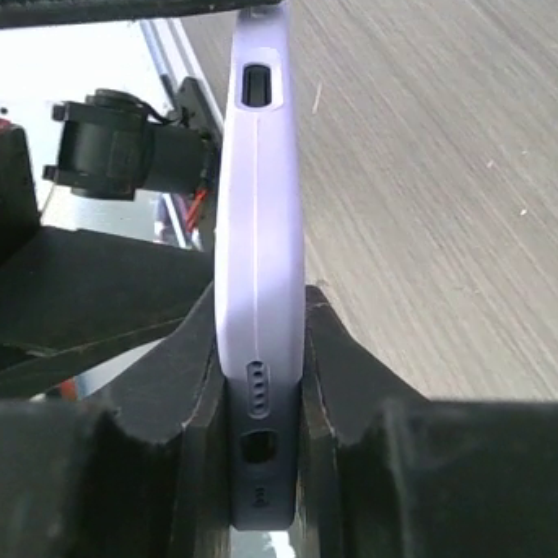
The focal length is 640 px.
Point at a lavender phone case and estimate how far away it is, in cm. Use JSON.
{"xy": [257, 220], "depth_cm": 8.8}
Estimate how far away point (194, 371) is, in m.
0.09
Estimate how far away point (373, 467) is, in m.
0.04
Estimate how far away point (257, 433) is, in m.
0.09
